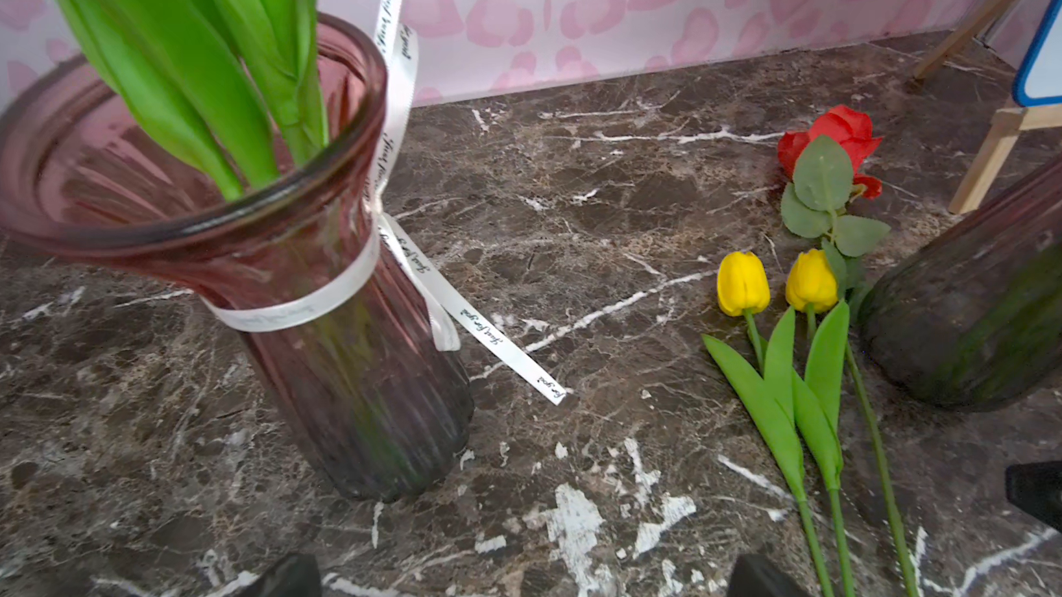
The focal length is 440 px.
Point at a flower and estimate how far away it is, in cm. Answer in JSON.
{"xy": [741, 272], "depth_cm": 31.6}
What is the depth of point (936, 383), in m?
0.280
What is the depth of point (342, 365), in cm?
16.6
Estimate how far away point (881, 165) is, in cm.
42.6
